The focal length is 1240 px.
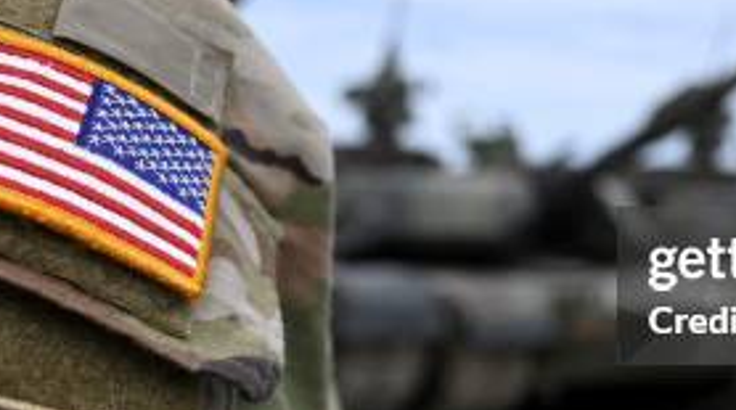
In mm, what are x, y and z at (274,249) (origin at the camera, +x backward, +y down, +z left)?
(-846, 30, 63)

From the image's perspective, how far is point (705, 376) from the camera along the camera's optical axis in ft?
25.2

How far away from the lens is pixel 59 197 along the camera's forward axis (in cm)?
68

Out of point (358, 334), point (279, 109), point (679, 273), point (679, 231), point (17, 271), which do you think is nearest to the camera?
point (17, 271)

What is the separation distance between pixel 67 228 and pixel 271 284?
0.17m

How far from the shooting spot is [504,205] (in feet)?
25.5

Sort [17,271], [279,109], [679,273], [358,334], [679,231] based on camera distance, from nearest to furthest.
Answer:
[17,271] → [279,109] → [679,273] → [358,334] → [679,231]

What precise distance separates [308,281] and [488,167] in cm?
795

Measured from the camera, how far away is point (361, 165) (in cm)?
800

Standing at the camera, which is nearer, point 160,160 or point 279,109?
point 160,160

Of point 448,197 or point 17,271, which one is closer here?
point 17,271

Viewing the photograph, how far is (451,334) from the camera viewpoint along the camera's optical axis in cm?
645

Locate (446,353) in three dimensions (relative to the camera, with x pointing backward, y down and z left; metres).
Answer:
(-6.48, 0.77, -0.41)

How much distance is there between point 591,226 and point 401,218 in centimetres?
152

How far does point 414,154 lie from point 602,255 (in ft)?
4.74

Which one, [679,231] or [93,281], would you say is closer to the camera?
[93,281]

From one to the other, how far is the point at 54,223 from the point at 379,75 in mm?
8035

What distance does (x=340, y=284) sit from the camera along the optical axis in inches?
240

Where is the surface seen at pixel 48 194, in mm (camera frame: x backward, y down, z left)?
(-680, -6, 169)

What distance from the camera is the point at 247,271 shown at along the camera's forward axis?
2.57 feet

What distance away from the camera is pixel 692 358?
703cm

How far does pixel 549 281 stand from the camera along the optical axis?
23.2 ft

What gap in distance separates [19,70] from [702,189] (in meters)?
8.74
